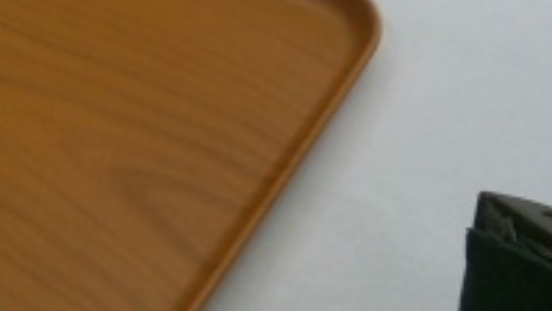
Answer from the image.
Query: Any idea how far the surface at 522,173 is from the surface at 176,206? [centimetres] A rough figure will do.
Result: 11 cm
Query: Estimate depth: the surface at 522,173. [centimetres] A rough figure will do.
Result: 21 cm
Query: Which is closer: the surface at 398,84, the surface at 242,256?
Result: The surface at 242,256
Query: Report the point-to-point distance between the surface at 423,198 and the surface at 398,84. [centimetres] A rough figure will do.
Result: 5 cm
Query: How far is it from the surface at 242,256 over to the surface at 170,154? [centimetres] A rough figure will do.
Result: 4 cm
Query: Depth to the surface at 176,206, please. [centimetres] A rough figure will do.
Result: 19 cm
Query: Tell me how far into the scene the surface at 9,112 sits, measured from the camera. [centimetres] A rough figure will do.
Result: 20 cm
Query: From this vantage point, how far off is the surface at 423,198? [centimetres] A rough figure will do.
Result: 20 cm
